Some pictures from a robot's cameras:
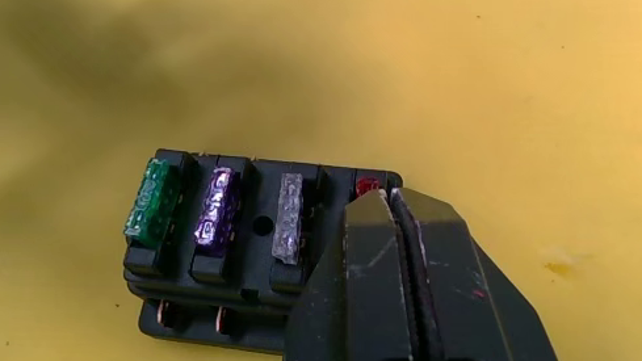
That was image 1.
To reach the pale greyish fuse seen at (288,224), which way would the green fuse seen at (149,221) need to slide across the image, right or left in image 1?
right
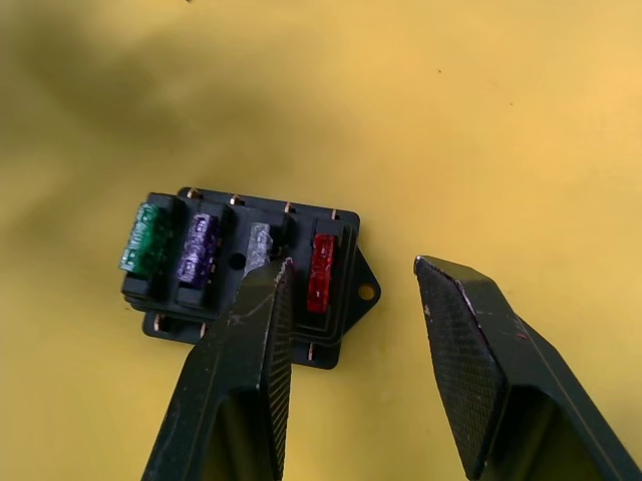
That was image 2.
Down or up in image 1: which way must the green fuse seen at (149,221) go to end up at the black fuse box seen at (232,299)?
down
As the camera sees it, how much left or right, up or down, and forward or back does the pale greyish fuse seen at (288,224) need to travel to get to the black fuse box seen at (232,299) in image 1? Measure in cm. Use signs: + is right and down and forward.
[-1.4, +1.9, +0.3]
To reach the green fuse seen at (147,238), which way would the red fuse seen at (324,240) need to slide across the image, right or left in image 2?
left
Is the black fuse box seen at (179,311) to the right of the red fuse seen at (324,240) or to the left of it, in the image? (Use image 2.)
left
